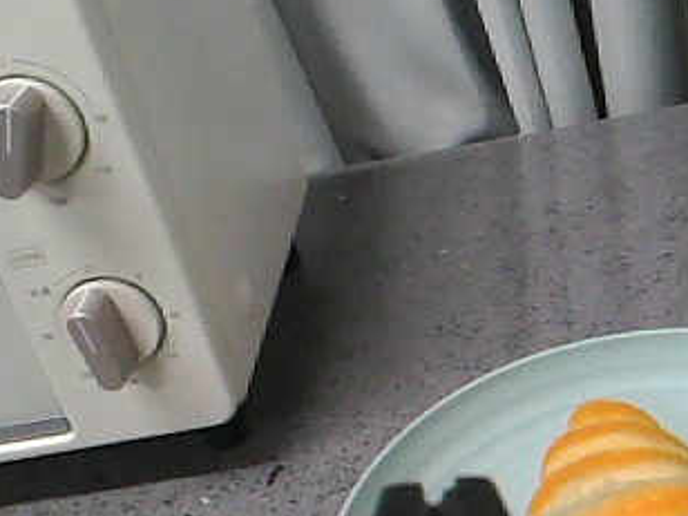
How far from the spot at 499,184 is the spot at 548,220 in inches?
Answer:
roughly 2.3 inches
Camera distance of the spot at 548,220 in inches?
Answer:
Looks like 21.6 inches.
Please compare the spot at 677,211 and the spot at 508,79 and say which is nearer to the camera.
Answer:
I'd say the spot at 677,211.
